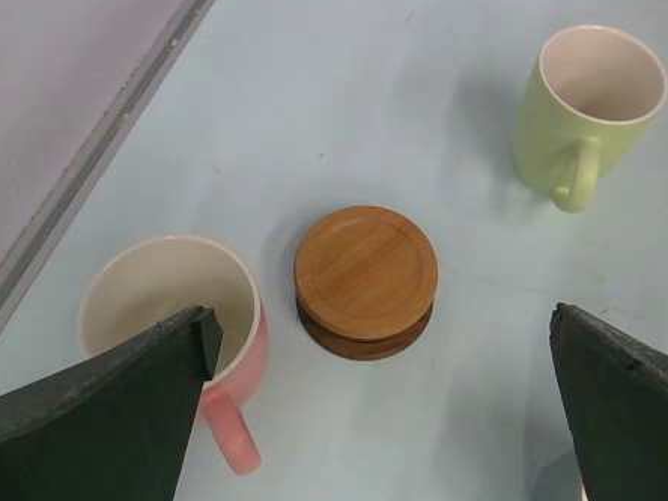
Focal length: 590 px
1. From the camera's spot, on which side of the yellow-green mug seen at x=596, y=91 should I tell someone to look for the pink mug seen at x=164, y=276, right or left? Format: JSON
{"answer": "left"}
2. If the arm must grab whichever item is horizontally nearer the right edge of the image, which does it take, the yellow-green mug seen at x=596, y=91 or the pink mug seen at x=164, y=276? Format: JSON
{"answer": "the yellow-green mug"}
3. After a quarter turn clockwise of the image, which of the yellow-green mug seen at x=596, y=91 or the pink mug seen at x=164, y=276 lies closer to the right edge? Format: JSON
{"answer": "the yellow-green mug"}
